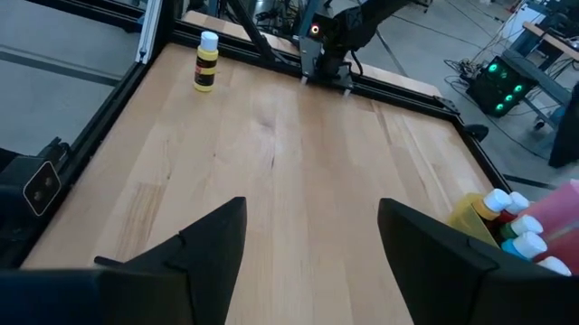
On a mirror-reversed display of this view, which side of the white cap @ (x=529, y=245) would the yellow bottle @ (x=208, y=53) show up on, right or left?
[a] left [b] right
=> [b]
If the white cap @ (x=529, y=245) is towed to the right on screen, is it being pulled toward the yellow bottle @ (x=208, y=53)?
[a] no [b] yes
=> [a]
